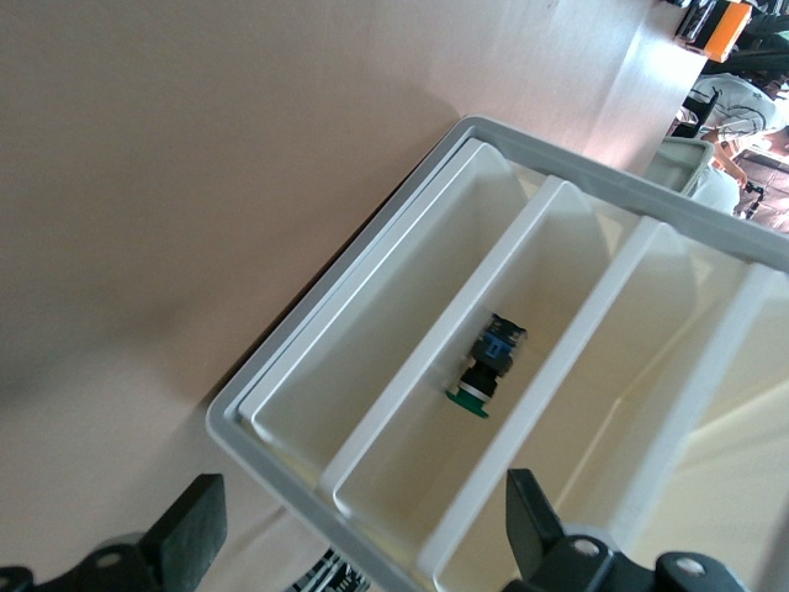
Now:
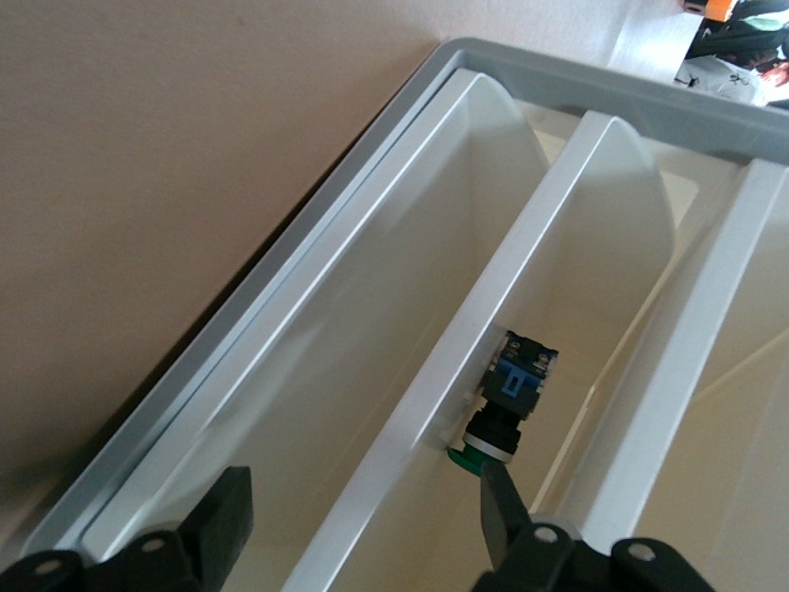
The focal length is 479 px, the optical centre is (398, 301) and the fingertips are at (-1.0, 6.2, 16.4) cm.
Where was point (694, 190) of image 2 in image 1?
[620, 229]
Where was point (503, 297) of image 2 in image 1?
[479, 296]
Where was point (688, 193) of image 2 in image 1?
[616, 230]
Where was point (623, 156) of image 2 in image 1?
[571, 203]
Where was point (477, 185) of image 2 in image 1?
[481, 210]
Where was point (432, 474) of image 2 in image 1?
[434, 407]
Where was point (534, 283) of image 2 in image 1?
[513, 282]
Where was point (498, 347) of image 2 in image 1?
[486, 324]
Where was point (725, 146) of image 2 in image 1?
[631, 205]
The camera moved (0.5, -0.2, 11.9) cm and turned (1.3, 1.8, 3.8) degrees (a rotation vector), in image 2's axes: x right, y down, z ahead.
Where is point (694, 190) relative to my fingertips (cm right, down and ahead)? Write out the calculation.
Same point in image 1: (620, 229)
Lens distortion: small
Corrected for the turn = (620, 229) rotated by (-1.3, -1.8, -3.8) degrees = (596, 227)
Parallax in x = 596 - 694 = -98 px
Pixels from centre = 596 - 398 = 198 px
Depth = (focal length · move right - pixels from centre · move ahead) / parallax = (479 · 0.5 - 198 · 11.9) / (-98) = (239.5 - 2356.2) / (-98) = -2116.7 / (-98) = 21.6 cm
Right of the camera ≈ 13.5 cm
Down from the camera ≈ -5.1 cm
From the fingertips = (right, down, depth) - fingertips = (13.5, -5.1, 21.6) - (-1.0, 6.2, 16.4) = (14.5, -11.3, 5.2) cm
Is that point where the fingertips would close? no
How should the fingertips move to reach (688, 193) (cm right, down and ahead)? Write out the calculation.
Same point in image 1: (616, 230)
Lens distortion: small
Corrected for the turn = (616, 230) rotated by (-1.3, -1.8, -3.8) degrees = (593, 228)
Parallax in x = 593 - 688 = -95 px
Pixels from centre = 593 - 398 = 195 px
Depth = (focal length · move right - pixels from centre · move ahead) / parallax = (479 · 0.5 - 195 · 11.9) / (-95) = (239.5 - 2320.5) / (-95) = -2081 / (-95) = 21.9 cm
Right of the camera ≈ 13.4 cm
Down from the camera ≈ -5.0 cm
From the fingertips = (right, down, depth) - fingertips = (13.4, -5.0, 21.9) - (-1.0, 6.2, 16.4) = (14.4, -11.2, 5.5) cm
Is that point where the fingertips would close? no
